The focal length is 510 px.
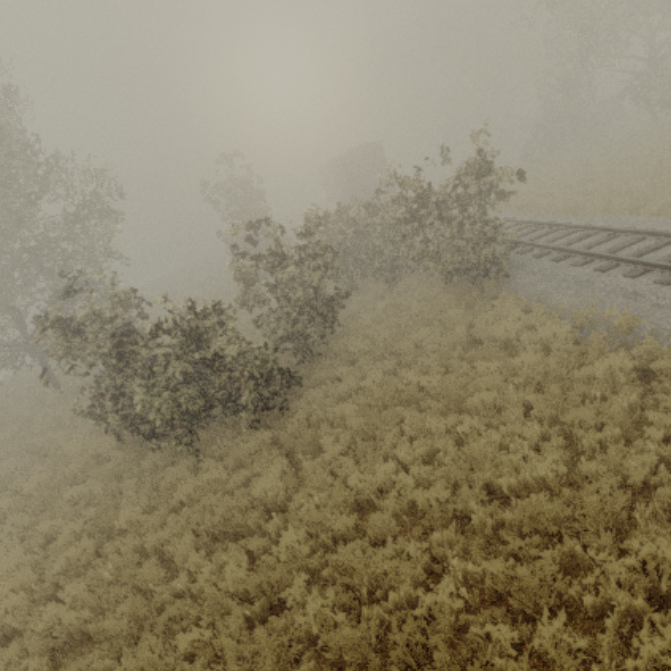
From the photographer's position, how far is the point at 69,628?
7.89 meters

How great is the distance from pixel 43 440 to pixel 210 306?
9.39m

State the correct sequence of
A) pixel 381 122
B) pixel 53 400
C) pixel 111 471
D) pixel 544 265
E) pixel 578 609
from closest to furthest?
pixel 578 609 < pixel 111 471 < pixel 544 265 < pixel 53 400 < pixel 381 122

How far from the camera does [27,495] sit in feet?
46.1

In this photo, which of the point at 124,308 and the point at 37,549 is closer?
the point at 37,549

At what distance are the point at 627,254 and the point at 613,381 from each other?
5455 mm

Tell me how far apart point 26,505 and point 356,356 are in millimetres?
9288

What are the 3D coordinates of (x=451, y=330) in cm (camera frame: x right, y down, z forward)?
(303, -7, 1295)

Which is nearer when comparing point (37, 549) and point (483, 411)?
point (483, 411)

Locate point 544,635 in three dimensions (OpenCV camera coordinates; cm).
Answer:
(200, 286, 437)

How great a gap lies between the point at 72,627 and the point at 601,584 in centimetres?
762

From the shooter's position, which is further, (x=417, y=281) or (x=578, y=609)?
(x=417, y=281)

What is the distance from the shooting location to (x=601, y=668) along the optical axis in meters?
4.14

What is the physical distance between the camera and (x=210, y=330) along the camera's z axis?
471 inches

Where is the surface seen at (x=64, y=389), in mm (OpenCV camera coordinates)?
(-11912, 2576, 23864)

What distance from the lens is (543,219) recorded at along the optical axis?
19116 mm

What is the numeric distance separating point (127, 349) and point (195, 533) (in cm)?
439

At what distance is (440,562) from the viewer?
6.40 m

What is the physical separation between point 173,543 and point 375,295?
12.5m

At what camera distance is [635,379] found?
26.4 ft

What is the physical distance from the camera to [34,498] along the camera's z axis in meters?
13.5

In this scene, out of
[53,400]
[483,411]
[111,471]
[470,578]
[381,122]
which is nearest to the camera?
[470,578]
